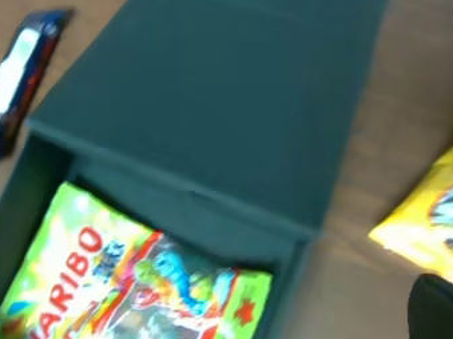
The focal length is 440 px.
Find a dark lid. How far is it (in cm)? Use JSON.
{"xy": [205, 95], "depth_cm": 30.4}
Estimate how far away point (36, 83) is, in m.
0.377
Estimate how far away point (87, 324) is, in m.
0.313
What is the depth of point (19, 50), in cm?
36.2
